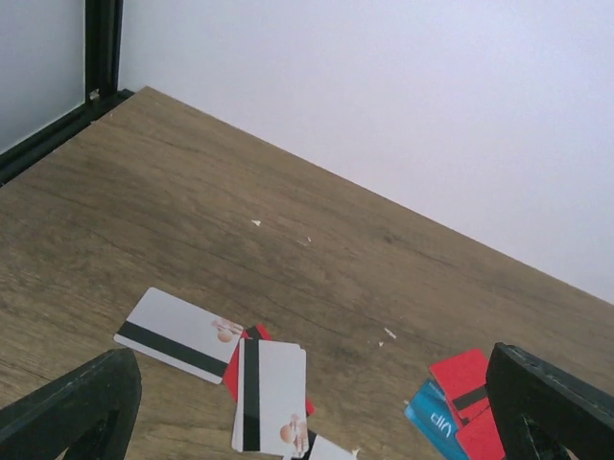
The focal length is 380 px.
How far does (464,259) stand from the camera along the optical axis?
1.746 ft

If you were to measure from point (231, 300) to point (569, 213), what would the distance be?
1.591ft

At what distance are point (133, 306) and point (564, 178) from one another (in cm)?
53.4

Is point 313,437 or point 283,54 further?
point 283,54

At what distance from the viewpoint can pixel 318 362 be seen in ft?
1.078

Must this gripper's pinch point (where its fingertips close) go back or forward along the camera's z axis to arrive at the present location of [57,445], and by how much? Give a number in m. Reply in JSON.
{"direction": "back", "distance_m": 0.029}

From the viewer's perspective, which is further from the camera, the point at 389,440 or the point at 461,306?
the point at 461,306

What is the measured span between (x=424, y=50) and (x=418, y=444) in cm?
40.5

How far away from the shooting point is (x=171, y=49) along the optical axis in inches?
18.83

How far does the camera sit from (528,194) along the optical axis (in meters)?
0.519

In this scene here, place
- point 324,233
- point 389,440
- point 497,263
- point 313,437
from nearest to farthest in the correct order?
point 313,437
point 389,440
point 324,233
point 497,263

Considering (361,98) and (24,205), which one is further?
(361,98)

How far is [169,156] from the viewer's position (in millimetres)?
433

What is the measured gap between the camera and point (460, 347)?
410 millimetres

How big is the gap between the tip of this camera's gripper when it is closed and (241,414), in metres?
0.210

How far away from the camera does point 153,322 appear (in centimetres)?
29.4

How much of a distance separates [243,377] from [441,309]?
25.6cm

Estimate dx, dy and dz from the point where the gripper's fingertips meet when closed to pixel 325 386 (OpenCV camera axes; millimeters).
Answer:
(12, 95, 221)

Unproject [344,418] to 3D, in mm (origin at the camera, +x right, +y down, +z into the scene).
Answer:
(28, 150, 304)

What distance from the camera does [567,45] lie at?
39.8 centimetres

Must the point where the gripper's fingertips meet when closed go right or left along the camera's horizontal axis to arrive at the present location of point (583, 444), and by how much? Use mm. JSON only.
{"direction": "right", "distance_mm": 45}

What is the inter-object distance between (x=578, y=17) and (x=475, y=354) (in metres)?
0.367

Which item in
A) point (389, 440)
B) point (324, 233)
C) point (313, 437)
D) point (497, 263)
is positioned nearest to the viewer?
point (313, 437)

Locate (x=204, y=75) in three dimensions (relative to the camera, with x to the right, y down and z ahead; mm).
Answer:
(-140, -209, 493)

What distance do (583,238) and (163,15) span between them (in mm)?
651

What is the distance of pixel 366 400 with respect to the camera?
323mm

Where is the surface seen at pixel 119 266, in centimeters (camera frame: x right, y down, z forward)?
(-16.1, 2.8, 31.5)
